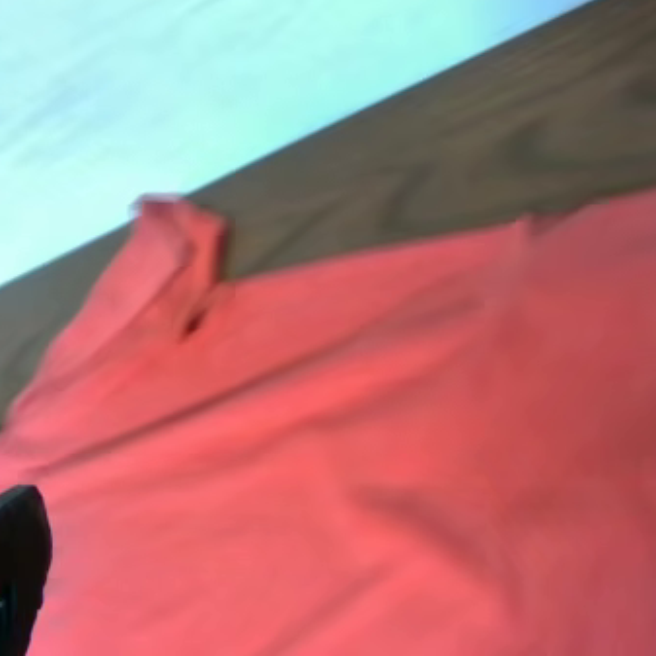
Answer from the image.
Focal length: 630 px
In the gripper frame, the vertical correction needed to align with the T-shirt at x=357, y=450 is 18.1 cm down.
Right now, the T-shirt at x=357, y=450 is 31.3 cm from the gripper tips.
